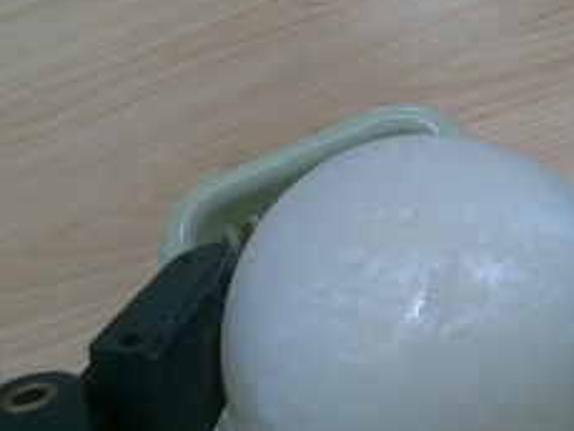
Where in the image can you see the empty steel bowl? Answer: I don't see an empty steel bowl.
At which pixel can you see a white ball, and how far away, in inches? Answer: 439,344, 2.6 inches
